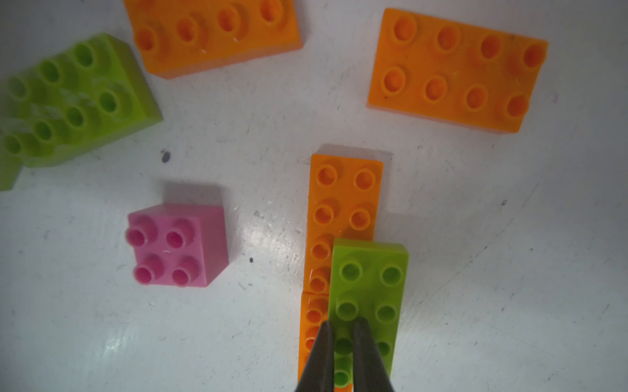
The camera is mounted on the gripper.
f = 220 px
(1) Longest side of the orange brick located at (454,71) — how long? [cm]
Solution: 6 cm
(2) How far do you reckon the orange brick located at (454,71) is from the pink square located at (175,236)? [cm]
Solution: 13 cm
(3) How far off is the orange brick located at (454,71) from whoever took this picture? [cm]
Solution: 9 cm
